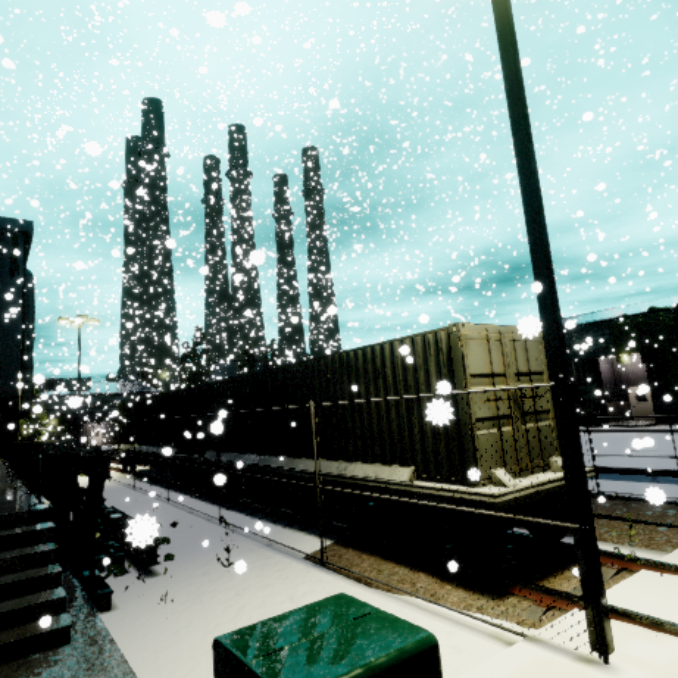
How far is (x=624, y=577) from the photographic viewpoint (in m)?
7.76

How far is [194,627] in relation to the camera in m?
6.86

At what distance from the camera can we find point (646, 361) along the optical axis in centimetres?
3470

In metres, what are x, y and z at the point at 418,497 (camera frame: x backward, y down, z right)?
(-8.44, 2.81, 1.37)

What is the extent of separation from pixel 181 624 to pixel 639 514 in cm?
982

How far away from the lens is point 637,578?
741 cm

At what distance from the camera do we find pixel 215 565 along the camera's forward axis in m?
9.64

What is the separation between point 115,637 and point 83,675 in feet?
3.82

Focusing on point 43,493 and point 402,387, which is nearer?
point 402,387

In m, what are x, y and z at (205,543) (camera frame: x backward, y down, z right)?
(-9.02, 3.97, -2.62)

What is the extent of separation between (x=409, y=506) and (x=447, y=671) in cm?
335

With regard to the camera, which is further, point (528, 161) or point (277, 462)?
point (277, 462)

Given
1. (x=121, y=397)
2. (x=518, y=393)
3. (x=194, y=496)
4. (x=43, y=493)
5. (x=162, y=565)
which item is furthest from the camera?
(x=121, y=397)

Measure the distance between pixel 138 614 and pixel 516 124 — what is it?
9.17 m

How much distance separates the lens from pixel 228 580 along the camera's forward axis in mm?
8729

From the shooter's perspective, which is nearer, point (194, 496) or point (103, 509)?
point (103, 509)

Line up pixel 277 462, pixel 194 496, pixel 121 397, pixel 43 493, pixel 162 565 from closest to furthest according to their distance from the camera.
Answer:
pixel 162 565
pixel 277 462
pixel 43 493
pixel 194 496
pixel 121 397

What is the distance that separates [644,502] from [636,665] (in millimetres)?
8020

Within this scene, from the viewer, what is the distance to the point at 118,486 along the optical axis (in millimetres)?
22882

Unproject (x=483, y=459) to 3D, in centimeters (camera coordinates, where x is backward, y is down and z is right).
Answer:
(-775, 195, 229)

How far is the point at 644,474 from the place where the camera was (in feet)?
55.9

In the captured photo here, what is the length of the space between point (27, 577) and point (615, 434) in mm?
34486

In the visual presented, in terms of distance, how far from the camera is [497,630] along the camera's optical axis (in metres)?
6.31
